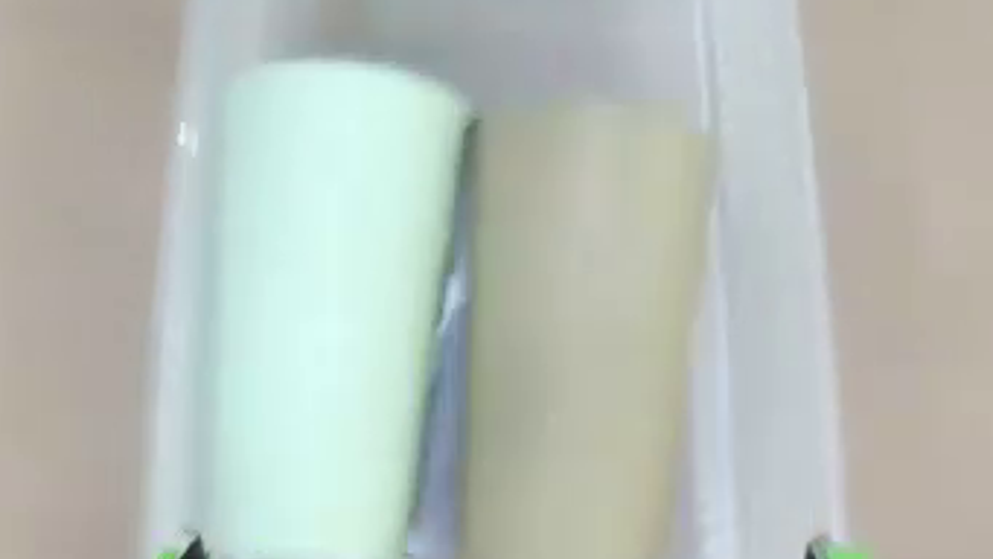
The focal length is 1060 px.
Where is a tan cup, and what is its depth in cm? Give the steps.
Position in the image: (589, 190)
Opposite edges: (474, 348), (689, 355)
Size in pixels = √((689 - 474)² + (355 - 348)²) = 215 px
Real size ≈ 6.7 cm
Distance from the camera = focal length × real size / size in pixels = 1060 × 6.7 / 215 = 33.0 cm
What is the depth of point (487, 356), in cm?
32.6
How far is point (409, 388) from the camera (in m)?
0.321
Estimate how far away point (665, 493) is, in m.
0.323
